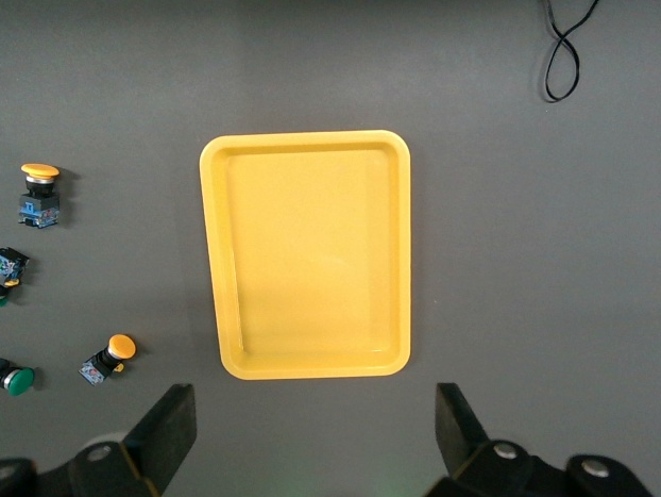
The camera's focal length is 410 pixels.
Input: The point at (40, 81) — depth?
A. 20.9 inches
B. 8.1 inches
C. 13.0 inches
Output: A
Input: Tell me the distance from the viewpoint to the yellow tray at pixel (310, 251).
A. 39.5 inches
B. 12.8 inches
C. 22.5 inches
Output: C
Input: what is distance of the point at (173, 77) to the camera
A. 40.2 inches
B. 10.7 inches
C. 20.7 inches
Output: C
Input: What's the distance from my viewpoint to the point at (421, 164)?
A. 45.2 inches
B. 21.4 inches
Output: B
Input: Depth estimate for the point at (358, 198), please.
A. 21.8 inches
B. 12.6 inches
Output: A
